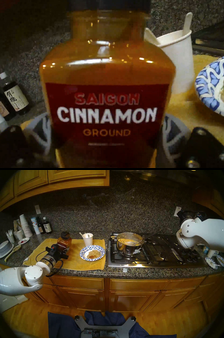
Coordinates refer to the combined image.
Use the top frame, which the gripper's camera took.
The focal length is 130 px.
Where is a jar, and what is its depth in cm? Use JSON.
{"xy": [106, 86], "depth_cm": 6.8}
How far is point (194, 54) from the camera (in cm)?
39.4
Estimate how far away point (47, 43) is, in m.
0.555
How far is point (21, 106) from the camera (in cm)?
54.2
